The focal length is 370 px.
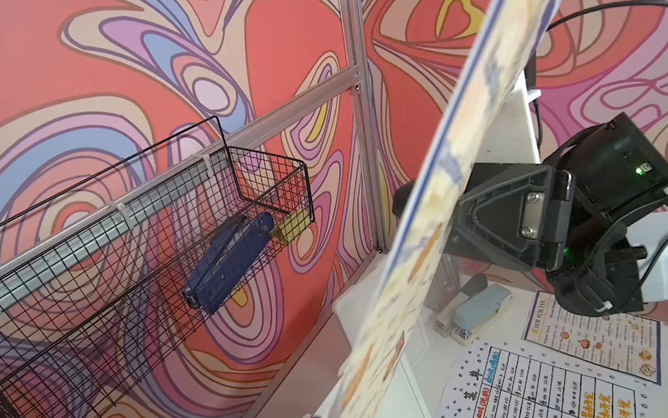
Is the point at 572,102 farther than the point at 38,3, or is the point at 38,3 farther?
the point at 572,102

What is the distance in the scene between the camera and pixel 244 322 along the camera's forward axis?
68.6 centimetres

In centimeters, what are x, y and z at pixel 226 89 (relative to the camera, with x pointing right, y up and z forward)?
(-17.4, 17.8, 59.5)

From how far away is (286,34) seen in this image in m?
0.680

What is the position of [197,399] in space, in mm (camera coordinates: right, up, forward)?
(-238, -312, 614)

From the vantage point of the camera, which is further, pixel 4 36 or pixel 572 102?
pixel 572 102

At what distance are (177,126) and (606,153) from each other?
505mm

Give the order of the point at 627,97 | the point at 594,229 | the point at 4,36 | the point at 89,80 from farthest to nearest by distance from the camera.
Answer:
the point at 627,97 > the point at 89,80 > the point at 4,36 > the point at 594,229

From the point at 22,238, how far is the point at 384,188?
29.80 inches

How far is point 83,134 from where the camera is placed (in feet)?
1.433

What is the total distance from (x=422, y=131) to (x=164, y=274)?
23.50 inches

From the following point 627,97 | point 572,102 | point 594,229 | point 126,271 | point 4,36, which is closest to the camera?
point 594,229

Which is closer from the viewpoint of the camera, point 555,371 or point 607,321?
point 555,371

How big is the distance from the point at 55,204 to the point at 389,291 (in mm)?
476

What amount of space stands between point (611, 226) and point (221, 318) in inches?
22.32

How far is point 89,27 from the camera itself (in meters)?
0.431

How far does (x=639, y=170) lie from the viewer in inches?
11.45

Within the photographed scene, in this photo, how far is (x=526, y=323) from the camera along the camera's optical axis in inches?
29.17

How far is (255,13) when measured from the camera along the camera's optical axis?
62.3 centimetres

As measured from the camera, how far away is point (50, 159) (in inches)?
16.19

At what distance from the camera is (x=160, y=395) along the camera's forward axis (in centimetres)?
55.5

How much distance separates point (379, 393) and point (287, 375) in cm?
70.5

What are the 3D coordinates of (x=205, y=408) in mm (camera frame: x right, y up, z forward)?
(-229, -335, 629)
